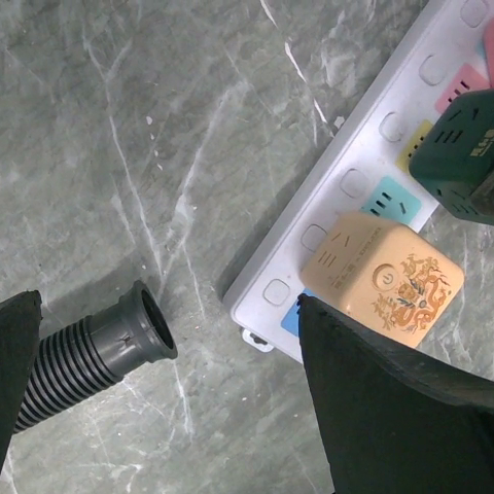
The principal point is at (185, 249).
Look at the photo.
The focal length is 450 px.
Operator: what's the x/y/z offset of the white power strip from the fingertips in cm? camera axes: x right, y down, z forward
Robot: (16.0, -13.6, 12.1)
Operator: Where does the dark green plug lie, in cm, relative to the point between the gripper's closed fingertips? Use camera axes x right, y down, z forward.
Robot: (14.8, -7.3, 7.0)
